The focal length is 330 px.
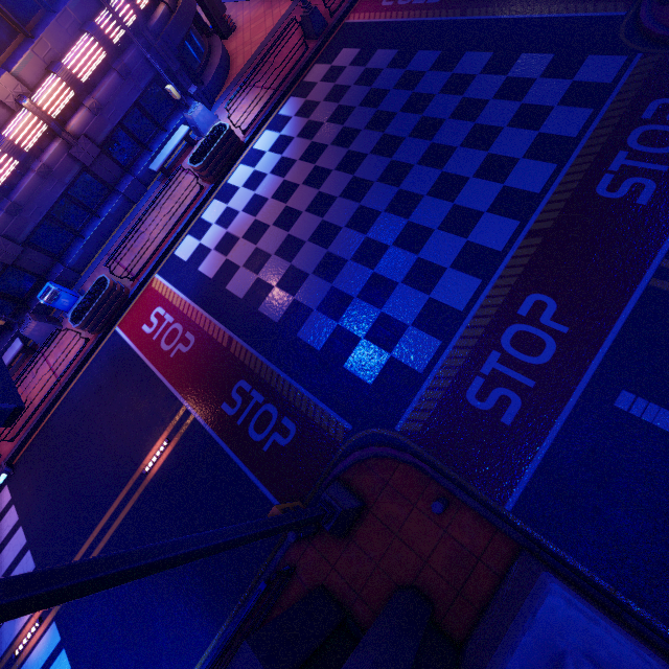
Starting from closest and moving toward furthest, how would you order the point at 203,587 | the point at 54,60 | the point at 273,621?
1. the point at 273,621
2. the point at 203,587
3. the point at 54,60

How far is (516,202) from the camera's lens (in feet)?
28.2

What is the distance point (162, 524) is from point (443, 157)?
1333cm

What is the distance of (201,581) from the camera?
834 cm

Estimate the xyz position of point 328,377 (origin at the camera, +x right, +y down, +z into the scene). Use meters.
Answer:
(-0.15, 1.16, 8.94)

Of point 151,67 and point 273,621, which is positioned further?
point 151,67

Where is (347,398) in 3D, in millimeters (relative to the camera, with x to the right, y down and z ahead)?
(333, 1638, 8523)

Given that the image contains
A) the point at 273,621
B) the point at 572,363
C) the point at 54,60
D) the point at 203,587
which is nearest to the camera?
the point at 273,621

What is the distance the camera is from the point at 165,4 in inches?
534

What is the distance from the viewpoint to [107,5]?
1140 centimetres

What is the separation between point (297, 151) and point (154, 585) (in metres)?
14.5

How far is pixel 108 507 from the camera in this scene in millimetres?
10297

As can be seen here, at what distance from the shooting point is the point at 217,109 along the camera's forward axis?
621 inches

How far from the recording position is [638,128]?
8062mm

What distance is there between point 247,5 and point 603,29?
1809 cm

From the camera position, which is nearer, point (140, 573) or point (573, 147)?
point (140, 573)

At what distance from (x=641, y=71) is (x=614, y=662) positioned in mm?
12354

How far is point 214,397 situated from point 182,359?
2145mm

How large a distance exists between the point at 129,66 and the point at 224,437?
15.0 metres

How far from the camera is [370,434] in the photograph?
8.00 m

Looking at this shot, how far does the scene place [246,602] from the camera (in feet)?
24.8

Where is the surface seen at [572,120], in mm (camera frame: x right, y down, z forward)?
(6248, -5617, 8789)
